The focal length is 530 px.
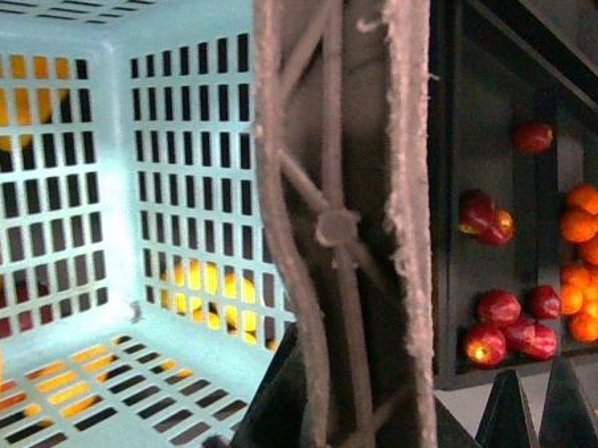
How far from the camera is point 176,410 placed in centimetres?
27.8

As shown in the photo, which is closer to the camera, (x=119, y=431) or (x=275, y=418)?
(x=275, y=418)

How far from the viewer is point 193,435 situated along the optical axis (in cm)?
26.0

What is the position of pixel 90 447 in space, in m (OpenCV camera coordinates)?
(-0.101, 0.109, 0.251)

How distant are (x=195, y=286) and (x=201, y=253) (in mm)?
25

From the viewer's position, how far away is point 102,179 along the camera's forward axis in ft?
1.10

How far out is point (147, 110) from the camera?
328mm

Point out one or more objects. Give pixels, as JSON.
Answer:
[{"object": "brown ribbed handle", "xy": [338, 221]}]

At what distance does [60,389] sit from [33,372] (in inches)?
1.04

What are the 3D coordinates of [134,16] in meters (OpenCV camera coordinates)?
(-0.093, -0.117, 0.293)

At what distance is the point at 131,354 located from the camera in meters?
0.33

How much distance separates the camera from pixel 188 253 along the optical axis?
1.083ft

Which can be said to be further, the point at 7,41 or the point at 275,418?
the point at 7,41

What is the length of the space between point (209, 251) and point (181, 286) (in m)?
0.03

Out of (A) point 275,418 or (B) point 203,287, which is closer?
(A) point 275,418

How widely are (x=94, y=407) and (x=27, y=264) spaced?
9.6 cm

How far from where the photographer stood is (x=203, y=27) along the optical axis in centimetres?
27.8

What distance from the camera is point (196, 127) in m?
0.30
